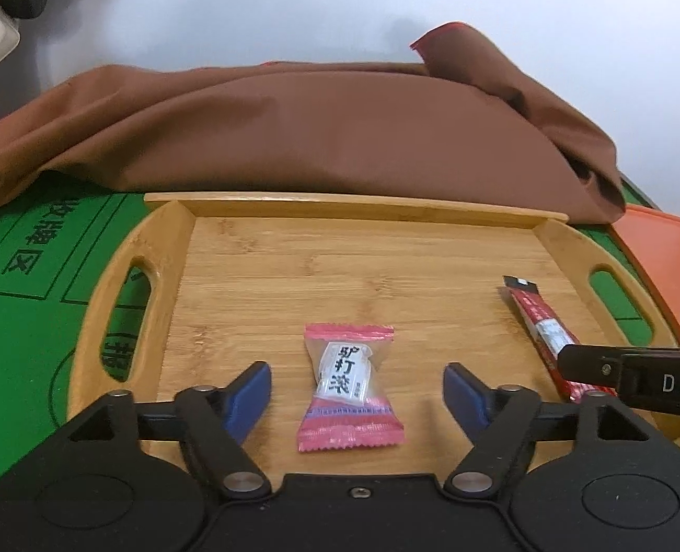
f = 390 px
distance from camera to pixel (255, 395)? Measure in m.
0.13 meters
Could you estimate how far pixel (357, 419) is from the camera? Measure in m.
0.16 meters
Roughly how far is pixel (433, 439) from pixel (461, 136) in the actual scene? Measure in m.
0.31 meters
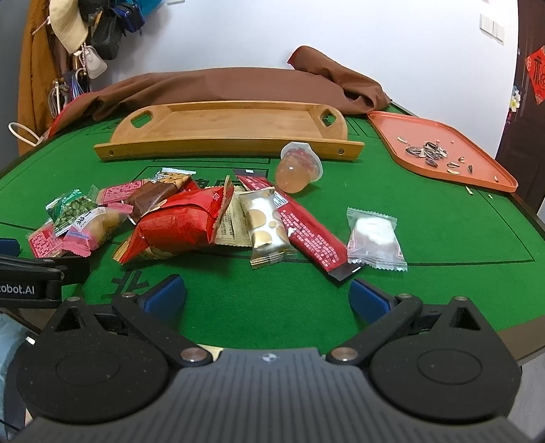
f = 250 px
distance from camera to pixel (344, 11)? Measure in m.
0.76 meters
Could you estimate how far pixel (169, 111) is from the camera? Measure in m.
0.49 meters
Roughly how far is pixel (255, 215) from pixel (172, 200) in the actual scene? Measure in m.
0.06 meters
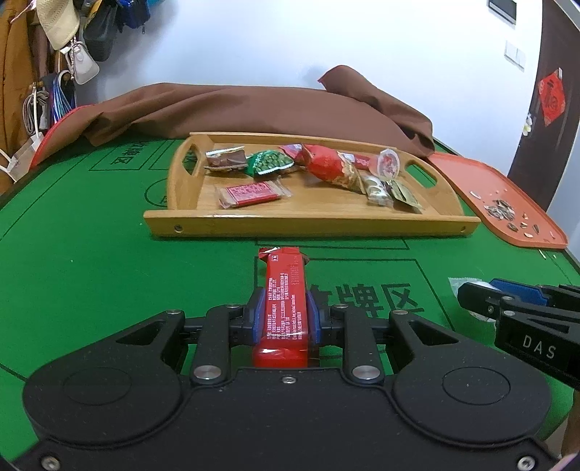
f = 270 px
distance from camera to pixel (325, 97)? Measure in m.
0.56 meters
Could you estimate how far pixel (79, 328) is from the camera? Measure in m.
0.14 meters
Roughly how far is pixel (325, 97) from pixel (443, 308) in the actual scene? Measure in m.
0.52 meters
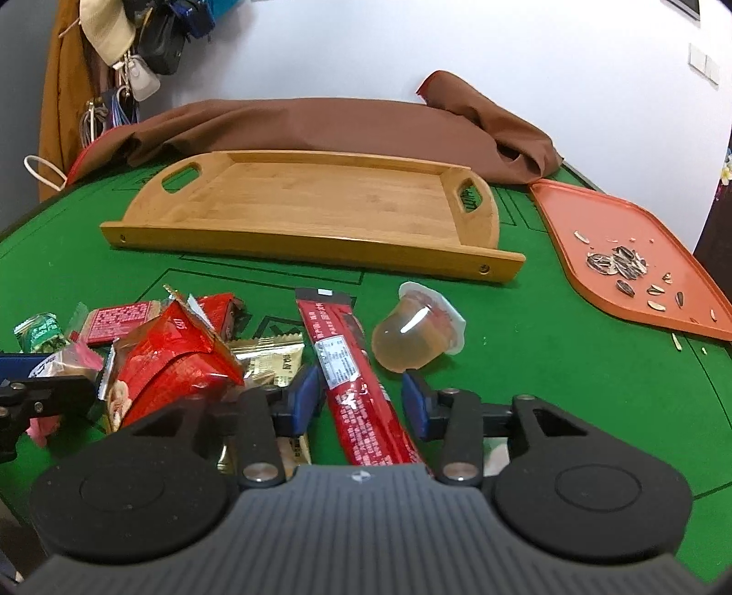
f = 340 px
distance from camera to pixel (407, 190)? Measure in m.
0.38 meters
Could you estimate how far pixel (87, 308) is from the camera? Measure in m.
0.20 meters
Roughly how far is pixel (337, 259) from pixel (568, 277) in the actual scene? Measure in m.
0.21 meters
